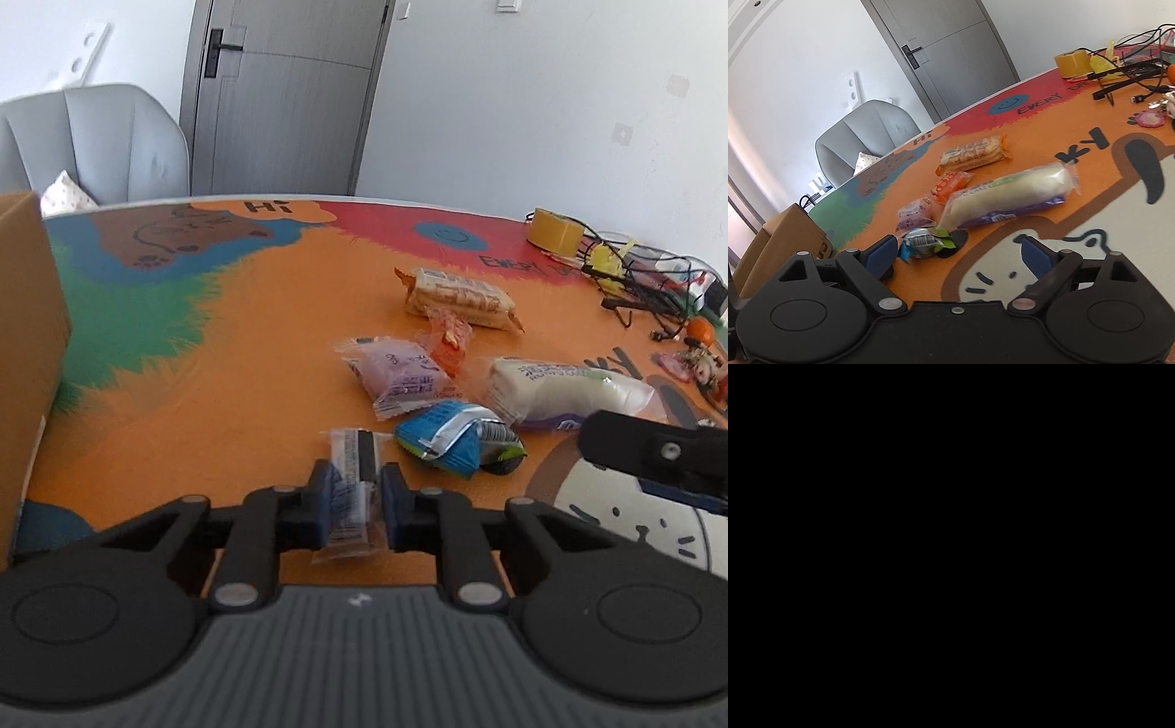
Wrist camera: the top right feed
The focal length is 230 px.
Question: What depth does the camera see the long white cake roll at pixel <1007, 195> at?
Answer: 0.192m from the camera.

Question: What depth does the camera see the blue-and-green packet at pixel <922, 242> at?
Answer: 0.203m from the camera.

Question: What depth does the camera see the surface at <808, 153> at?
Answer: 1.956m from the camera.

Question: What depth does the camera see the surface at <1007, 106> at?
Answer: 0.443m from the camera.

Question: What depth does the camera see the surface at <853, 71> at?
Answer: 1.664m from the camera.

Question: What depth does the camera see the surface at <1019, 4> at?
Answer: 1.007m from the camera.

